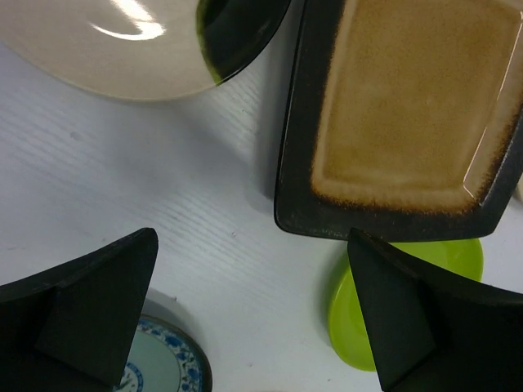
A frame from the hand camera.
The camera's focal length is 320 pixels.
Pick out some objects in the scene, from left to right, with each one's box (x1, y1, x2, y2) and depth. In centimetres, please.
1. beige and black plate: [0, 0, 290, 100]; 14.9 cm
2. blue floral plate: [114, 316, 212, 392]; 21.5 cm
3. brown square plate: [275, 0, 523, 241]; 21.1 cm
4. green bowl: [328, 239, 483, 371]; 26.6 cm

